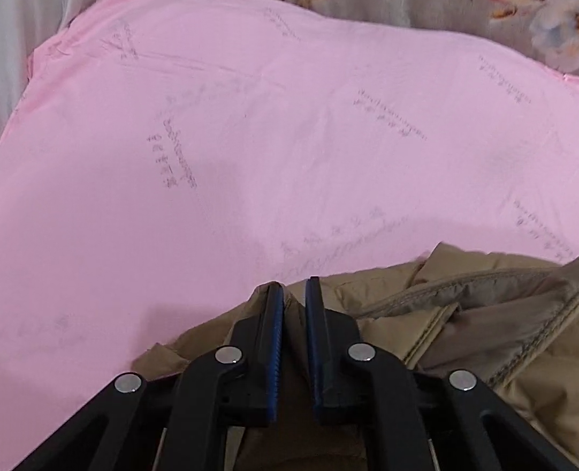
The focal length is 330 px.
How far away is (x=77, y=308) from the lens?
175mm

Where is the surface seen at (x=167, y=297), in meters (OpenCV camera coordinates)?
(-0.073, 0.038, 0.187)

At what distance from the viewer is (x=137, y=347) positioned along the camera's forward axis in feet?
0.542

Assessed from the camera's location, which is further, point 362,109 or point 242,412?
point 362,109

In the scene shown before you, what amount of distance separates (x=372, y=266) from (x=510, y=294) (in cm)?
9.1

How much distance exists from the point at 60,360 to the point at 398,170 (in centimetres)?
29.2

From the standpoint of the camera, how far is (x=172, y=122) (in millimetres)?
293

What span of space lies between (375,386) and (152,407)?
5.2cm

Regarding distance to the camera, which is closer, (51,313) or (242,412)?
(242,412)

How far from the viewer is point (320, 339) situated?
0.087 metres

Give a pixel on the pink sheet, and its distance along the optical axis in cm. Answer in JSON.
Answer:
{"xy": [293, 135], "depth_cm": 29.0}

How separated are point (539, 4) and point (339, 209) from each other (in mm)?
563

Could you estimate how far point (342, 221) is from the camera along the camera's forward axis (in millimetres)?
231

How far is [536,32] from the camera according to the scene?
1.299ft

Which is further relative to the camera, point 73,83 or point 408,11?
point 408,11

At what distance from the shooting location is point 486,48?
418 mm

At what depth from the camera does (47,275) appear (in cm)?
18.6

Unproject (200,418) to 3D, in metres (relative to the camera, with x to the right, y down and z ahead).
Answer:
(-0.018, 0.038, 0.059)
